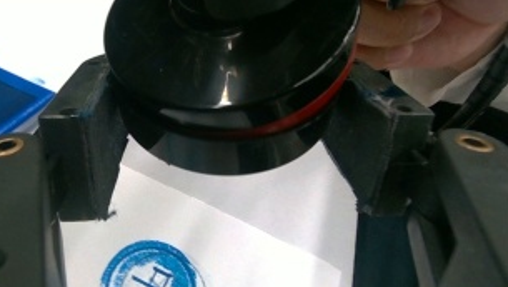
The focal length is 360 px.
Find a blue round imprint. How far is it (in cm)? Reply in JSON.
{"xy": [150, 274], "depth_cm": 16.7}
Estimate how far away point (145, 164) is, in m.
0.215
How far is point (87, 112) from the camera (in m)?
0.069
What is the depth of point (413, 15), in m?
0.118
